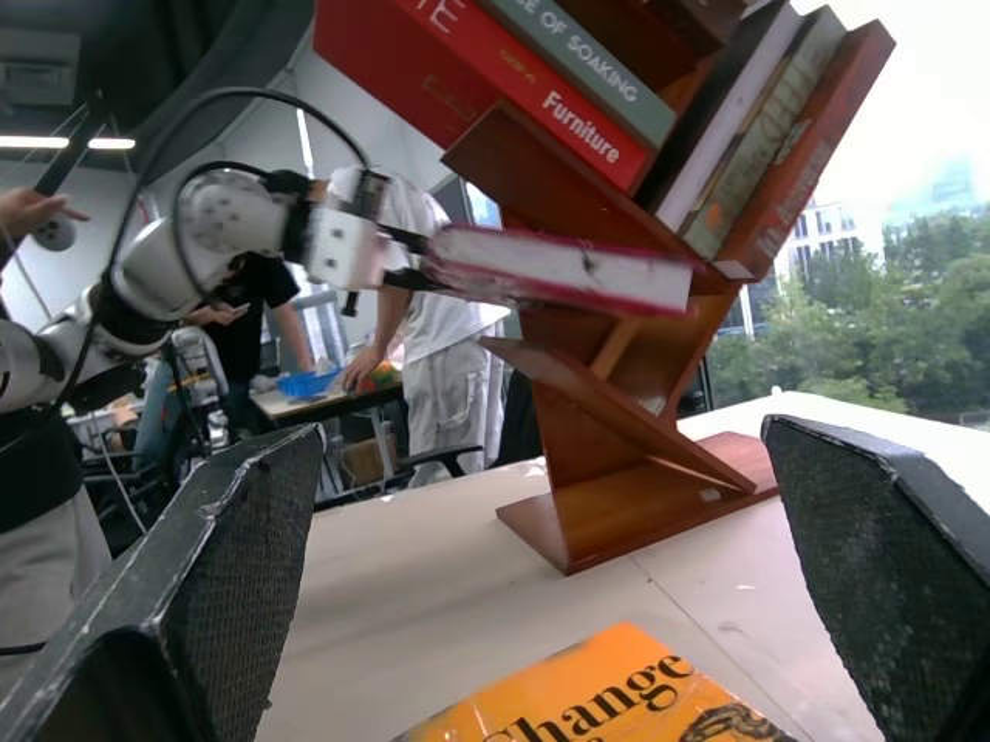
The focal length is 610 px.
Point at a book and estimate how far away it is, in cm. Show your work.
Location: (542, 22)
Edge pixels: (567, 76), (597, 42)
Size in the image = sqrt((597 - 567)**2 + (76 - 42)**2) = 45 px
Physical size ~ 3.0 cm
Distance = focal length * physical size / size in the image = 610 * 3.0 / 45 = 40.7 cm
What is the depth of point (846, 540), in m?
0.08
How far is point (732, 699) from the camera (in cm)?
24.5
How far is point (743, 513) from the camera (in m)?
0.45
